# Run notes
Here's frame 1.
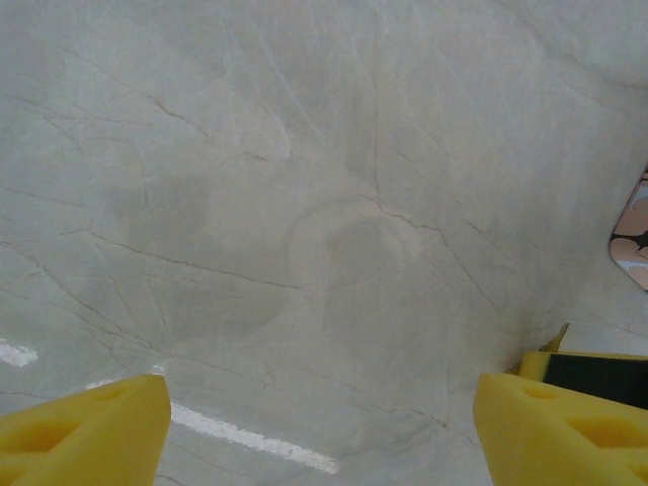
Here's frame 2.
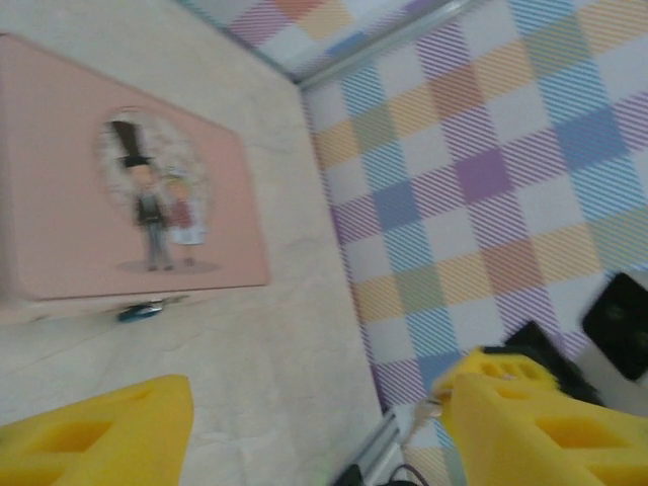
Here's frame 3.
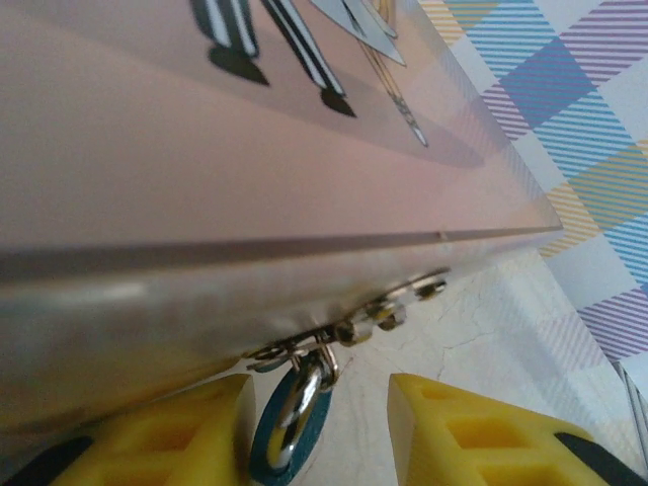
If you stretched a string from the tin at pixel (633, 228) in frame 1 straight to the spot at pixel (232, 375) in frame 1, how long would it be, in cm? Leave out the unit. 23.9
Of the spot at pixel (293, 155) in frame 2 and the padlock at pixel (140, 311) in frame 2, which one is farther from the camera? spot at pixel (293, 155) in frame 2
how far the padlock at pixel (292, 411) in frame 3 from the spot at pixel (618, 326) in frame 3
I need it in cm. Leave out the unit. 66.5
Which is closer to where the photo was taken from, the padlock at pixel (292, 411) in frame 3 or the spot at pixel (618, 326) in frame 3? padlock at pixel (292, 411) in frame 3
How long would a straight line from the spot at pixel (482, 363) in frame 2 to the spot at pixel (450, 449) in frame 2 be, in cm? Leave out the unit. 68.7
